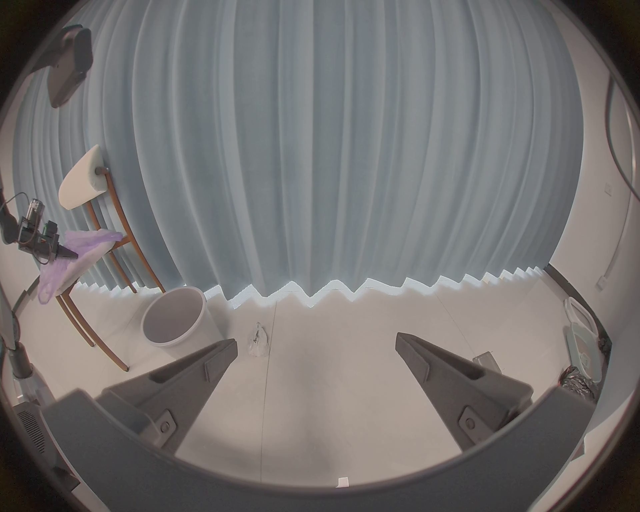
If I'm looking through this camera, how far away is the spot at (422, 195) in centimeters? A rough figure will do.

52 centimeters

what depth is the spot at (273, 357) at
Measure in centimeters. A rough figure will do.

55 centimeters

Tell me the distance between the camera and the spot at (350, 227). Measure in centimeters. A rough figure will do.

60 centimeters

How far from the camera would you say the spot at (180, 199) is in centimeters? A rough figure will do.

53 centimeters

Range to the spot at (295, 242) in centimeters? A rough figure will do.

63 centimeters

Find the distance between the spot at (222, 195) and the camera. Measure in centimeters. A rough figure will do.

54 centimeters

